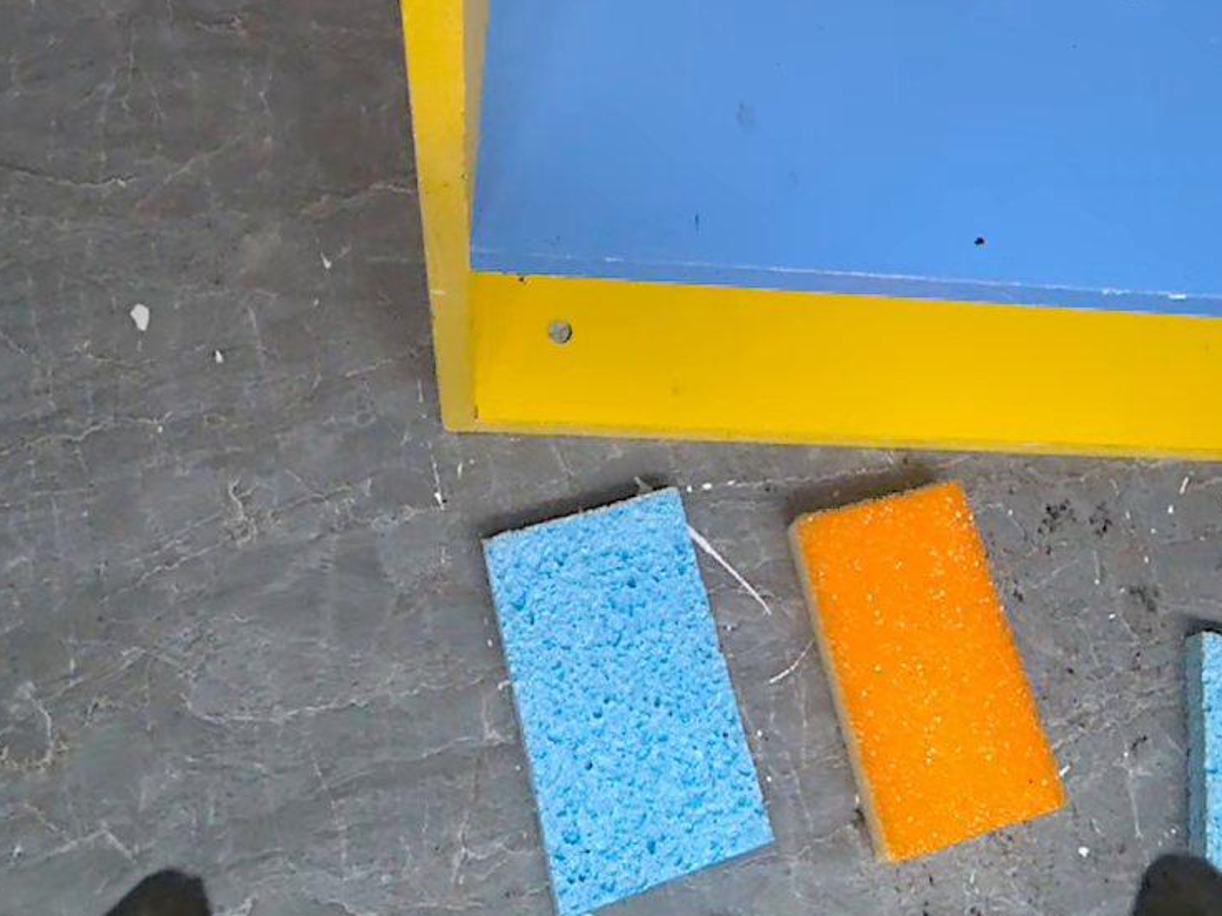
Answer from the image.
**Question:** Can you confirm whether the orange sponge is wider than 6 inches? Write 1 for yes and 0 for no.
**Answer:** 0

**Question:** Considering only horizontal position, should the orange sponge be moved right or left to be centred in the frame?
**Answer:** Left.

